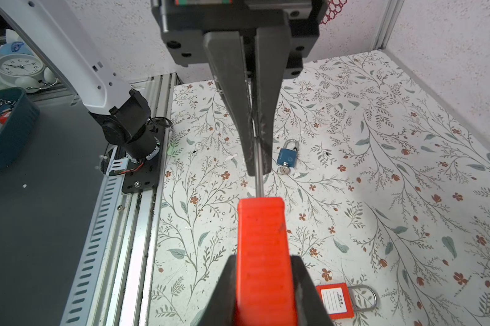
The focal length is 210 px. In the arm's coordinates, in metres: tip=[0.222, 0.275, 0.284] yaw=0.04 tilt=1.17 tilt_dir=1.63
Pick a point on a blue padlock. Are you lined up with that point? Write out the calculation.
Blue padlock: pixel (288, 155)
Where the gripper would land if lowered straight down: (264, 267)
Offset right in the picture ~ 0.040 m
Offset up in the picture ~ 0.260 m
Picture right, in the arm's axes = (cos(yaw), sin(yaw)) = (cos(0.04), sin(0.04)) = (0.999, 0.040)
Picture up, in the arm's axes = (-sin(yaw), cos(yaw)) = (-0.040, 0.999)
Move = offset right * picture right + offset up * picture up = 0.040 * (0.999, 0.040) + 0.260 * (-0.040, 0.999) = (0.030, 0.261) m
Target = tip + move = (0.222, 0.275) + (0.030, 0.261) = (0.252, 0.536) m
Length of the move = sqrt(0.030**2 + 0.261**2) = 0.263 m
Lined up (within 0.02 m)? 0.263 >= 0.02, so no
